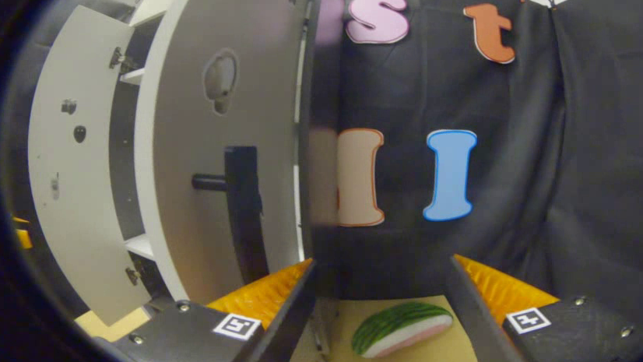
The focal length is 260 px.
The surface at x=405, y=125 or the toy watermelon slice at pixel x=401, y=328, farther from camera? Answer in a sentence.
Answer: The more distant is the surface at x=405, y=125.
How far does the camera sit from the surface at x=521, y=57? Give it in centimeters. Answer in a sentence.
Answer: Its depth is about 50.4 cm.
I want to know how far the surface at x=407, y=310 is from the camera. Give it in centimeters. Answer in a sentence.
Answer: That's 59.0 cm.
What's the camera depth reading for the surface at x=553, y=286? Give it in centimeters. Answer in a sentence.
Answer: I'd estimate 51.2 cm.
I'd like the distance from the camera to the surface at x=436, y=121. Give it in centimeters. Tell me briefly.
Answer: Somewhere near 60.3 cm.
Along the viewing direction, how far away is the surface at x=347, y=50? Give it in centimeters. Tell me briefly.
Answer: About 60.3 cm from the camera.
